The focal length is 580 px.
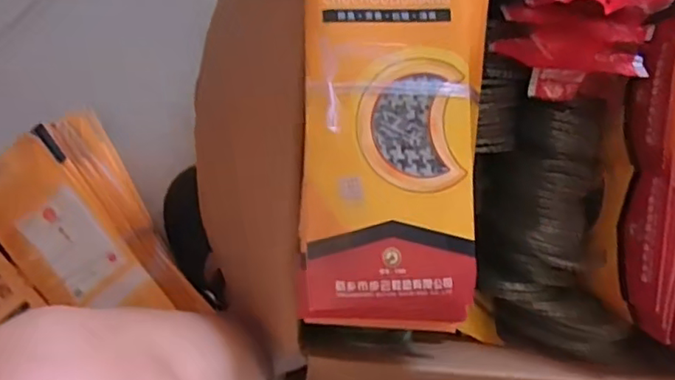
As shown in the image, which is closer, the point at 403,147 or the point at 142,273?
the point at 403,147

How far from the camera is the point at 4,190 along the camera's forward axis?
22.66 inches

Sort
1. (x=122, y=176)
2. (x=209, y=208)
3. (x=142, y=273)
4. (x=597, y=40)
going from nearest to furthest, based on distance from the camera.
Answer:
(x=597, y=40) < (x=209, y=208) < (x=142, y=273) < (x=122, y=176)

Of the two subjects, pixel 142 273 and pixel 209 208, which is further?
pixel 142 273

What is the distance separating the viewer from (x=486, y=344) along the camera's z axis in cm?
47.5

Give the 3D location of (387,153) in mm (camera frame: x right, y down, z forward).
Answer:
(32, -24, 363)

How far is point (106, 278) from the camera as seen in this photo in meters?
0.575

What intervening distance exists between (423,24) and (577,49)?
11.9 centimetres

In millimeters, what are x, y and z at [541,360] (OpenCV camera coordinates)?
(156, 129, 458)

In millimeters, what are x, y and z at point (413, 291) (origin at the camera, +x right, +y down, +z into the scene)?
(47, 62, 366)

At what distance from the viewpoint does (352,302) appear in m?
0.367

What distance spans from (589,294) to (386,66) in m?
0.263

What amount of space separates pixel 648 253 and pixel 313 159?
9.49 inches

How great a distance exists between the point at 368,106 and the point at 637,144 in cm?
21.5

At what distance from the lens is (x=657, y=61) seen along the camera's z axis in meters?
0.407

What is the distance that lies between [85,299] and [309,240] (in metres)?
0.317

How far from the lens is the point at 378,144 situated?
1.188ft

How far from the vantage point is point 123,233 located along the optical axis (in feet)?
1.911

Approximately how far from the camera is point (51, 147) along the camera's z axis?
0.566 metres

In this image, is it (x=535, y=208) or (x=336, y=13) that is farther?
(x=535, y=208)

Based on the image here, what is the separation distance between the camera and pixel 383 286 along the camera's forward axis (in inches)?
14.33

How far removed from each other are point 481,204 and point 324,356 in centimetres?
18.8

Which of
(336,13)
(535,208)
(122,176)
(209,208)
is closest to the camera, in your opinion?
(336,13)
